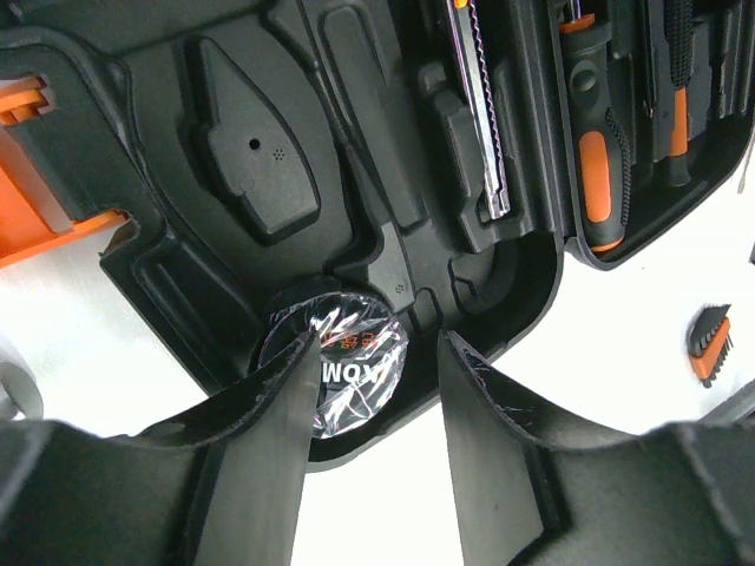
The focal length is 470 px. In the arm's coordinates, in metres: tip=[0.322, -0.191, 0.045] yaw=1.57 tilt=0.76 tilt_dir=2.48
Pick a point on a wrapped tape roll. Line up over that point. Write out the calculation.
Wrapped tape roll: at (354, 368)
Spot straight below the gripper: (362, 341)
Error right in the picture ≈ -0.004 m
Error up in the picture ≈ -0.008 m
Picture right, in the arm's axes = (cos(yaw), sin(yaw)) = (cos(1.57), sin(1.57)) = (0.001, 1.000)
Picture up, in the arm's axes = (-sin(yaw), cos(yaw)) = (-1.000, 0.001)
Move = error right × picture right + error up × picture up = -0.004 × (0.001, 1.000) + (-0.008) × (-1.000, 0.001) = (0.008, -0.004) m
New position = tip + move = (0.322, -0.191) + (0.008, -0.004) = (0.330, -0.195) m
Distance to move = √(0.008² + (-0.004)²) = 0.009 m
Already lined up (within 0.02 m)? 0.009 < 0.02, so yes
